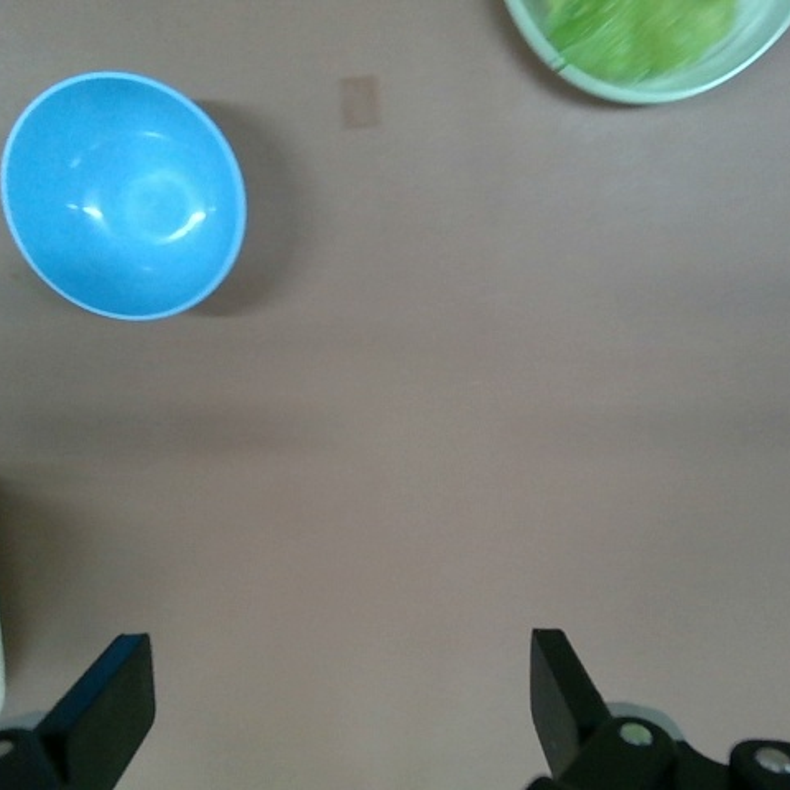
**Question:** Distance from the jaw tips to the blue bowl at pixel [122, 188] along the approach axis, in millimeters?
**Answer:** About 250 millimeters, forward only.

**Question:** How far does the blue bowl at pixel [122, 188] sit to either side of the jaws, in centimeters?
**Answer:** 15.5 centimeters to the left to line up with the blue bowl at pixel [122, 188].

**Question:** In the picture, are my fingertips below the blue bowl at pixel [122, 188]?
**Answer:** Yes.

